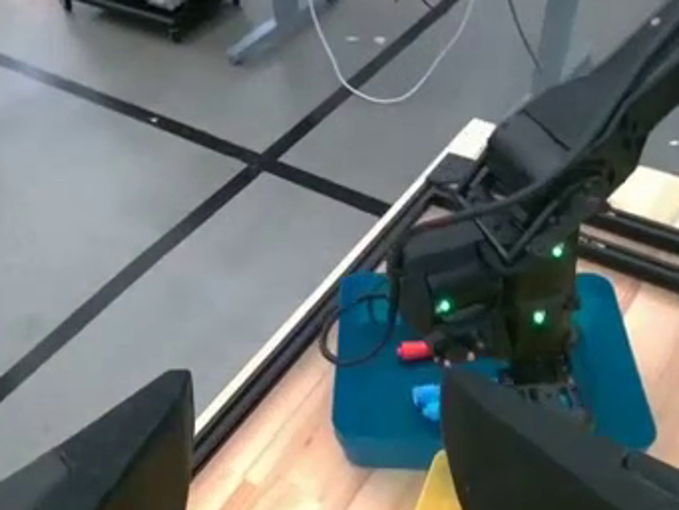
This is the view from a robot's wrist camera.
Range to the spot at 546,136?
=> Approximately 0.416 m.
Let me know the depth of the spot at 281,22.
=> Approximately 2.969 m.
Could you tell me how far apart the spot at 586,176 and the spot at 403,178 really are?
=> Approximately 1.862 m.
